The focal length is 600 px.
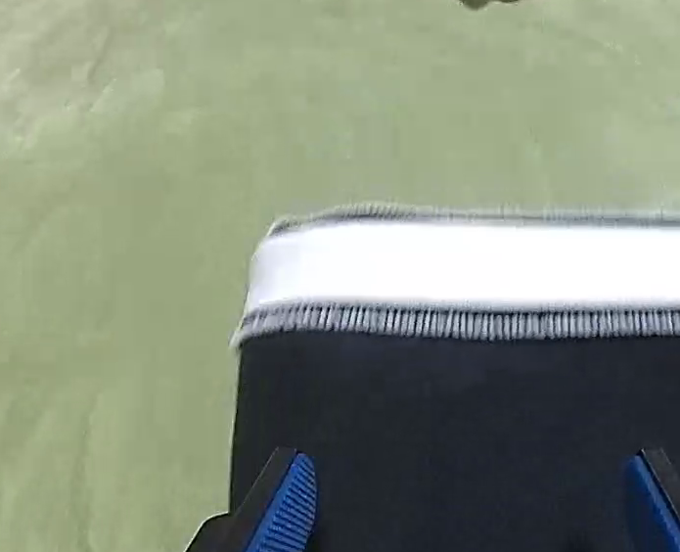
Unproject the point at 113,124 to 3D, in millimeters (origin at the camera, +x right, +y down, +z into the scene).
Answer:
(-157, -101, 382)

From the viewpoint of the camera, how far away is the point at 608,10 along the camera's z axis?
17.33 inches

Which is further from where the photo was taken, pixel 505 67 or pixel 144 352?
pixel 505 67

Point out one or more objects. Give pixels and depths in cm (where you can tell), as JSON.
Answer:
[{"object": "white waistband", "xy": [625, 262]}, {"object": "green bed blanket", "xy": [88, 213], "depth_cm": 32.2}]

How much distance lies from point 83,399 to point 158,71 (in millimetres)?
273

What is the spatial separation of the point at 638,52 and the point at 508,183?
7.94 inches

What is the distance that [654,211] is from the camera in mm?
276

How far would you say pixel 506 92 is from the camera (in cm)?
35.7

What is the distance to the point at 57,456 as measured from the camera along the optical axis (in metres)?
0.22

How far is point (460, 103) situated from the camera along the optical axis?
35.2cm

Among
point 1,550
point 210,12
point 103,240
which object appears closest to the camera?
point 1,550

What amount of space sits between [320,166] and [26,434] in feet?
0.65

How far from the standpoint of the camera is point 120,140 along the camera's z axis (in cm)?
36.8

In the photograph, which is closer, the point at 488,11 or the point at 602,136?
the point at 602,136

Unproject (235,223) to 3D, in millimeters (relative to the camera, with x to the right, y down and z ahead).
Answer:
(-53, -26, 300)

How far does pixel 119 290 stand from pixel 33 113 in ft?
0.76

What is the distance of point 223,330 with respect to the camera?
25.6cm

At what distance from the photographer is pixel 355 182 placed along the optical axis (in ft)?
1.02
